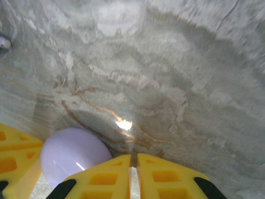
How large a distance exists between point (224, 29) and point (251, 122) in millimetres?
39

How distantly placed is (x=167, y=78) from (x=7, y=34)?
0.11 meters

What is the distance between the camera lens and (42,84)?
0.344ft

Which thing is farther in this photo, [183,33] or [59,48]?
[59,48]

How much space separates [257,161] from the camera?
70mm

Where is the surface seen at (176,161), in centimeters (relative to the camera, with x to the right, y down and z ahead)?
(2.3, 3.2, 8.5)

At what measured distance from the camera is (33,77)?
106 millimetres

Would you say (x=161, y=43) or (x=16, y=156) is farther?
(x=16, y=156)

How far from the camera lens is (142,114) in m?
0.08

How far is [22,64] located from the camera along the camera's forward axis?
4.18 inches

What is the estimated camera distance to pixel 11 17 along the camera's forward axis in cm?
9.7

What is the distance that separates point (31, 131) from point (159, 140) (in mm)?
101

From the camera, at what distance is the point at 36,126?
4.74 inches

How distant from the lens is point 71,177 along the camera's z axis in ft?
0.21

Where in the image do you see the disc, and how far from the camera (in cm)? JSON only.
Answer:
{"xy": [72, 156], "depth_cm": 8.6}

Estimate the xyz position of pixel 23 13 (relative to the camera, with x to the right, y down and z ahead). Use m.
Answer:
(-0.064, -0.050, 0.093)

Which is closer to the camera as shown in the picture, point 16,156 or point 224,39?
point 224,39
